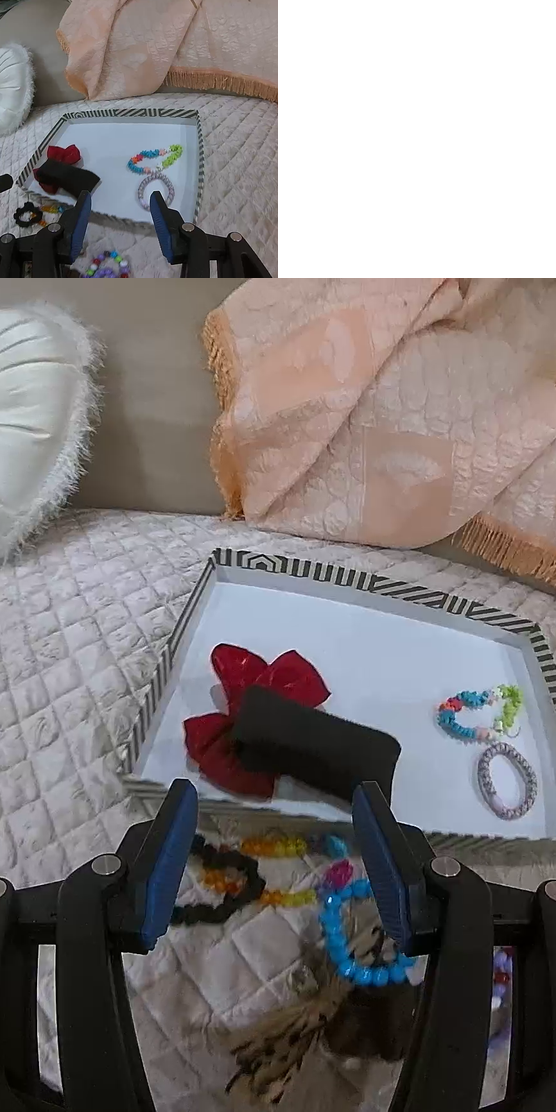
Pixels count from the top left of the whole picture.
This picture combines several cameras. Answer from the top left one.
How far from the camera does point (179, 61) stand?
14.49 inches

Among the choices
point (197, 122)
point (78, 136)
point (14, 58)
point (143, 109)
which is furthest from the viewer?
point (14, 58)

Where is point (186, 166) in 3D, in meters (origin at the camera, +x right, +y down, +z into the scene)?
(0.080, 0.044, 0.265)

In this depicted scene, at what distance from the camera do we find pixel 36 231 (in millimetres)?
210

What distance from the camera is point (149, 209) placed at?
0.714ft

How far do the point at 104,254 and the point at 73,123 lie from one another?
33.8 centimetres

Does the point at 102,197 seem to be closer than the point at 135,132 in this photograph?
Yes

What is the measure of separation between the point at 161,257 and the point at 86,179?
0.165m

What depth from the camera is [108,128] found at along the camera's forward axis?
373 millimetres

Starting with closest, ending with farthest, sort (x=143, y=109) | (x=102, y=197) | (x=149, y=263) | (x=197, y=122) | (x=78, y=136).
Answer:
(x=149, y=263) < (x=102, y=197) < (x=197, y=122) < (x=143, y=109) < (x=78, y=136)

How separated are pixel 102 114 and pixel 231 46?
1.201 ft

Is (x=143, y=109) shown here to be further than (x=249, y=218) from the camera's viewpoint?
Yes

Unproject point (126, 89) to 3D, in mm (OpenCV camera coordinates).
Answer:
(-32, -140, 452)

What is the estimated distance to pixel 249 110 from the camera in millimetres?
348

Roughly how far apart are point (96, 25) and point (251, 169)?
0.484m

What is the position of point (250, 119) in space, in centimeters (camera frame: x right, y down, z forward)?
(26.0, -5.1, 32.2)

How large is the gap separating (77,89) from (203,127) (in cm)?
38.7

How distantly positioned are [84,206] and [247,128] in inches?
13.76

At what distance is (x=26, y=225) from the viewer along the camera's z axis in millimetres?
210

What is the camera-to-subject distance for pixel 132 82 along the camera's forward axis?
0.437m

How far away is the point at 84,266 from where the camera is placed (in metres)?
0.165

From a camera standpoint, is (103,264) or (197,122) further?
(197,122)

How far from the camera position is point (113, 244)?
0.192 m
